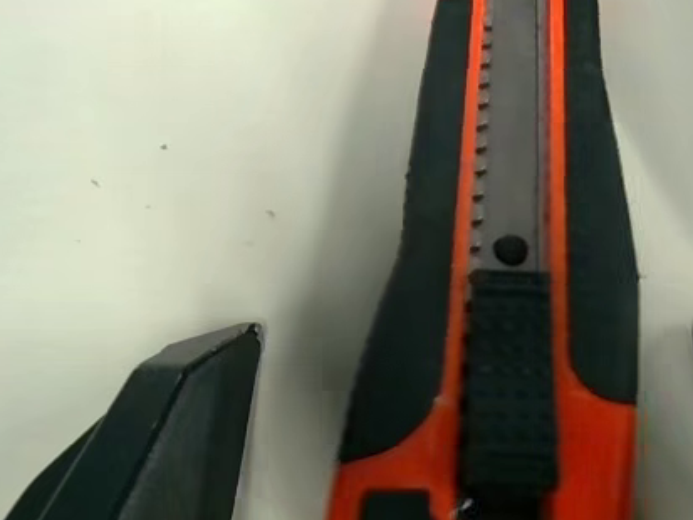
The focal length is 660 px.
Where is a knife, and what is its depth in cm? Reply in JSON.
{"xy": [504, 294], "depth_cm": 8.0}
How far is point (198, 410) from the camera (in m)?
0.077
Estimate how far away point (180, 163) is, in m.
0.116
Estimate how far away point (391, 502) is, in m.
0.068
